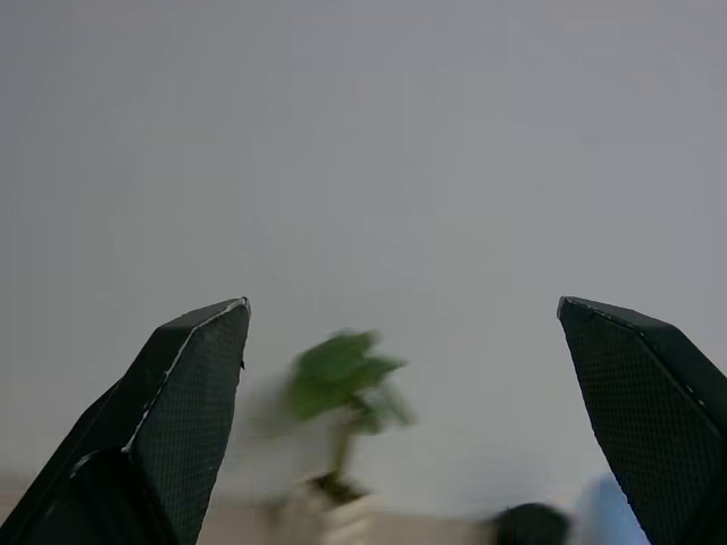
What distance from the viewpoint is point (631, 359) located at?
0.08 m

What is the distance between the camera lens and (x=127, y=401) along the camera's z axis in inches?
2.44

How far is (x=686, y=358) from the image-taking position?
69mm

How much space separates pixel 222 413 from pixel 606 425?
0.07 metres

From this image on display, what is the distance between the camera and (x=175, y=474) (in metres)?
0.07

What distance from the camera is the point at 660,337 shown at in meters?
0.07

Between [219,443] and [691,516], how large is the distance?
77 mm

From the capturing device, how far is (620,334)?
80mm

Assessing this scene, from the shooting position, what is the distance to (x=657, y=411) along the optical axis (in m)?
0.07

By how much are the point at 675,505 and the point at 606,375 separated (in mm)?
25

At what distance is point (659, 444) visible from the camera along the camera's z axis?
7.0cm

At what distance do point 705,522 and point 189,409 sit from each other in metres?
0.08

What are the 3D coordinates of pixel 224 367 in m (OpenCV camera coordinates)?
(-0.027, 0.019, 0.089)

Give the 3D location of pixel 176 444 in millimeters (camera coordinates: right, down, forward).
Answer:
(-28, 26, 67)

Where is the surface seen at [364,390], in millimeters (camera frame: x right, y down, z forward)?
(0, 140, 541)

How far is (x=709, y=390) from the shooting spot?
6.3 cm
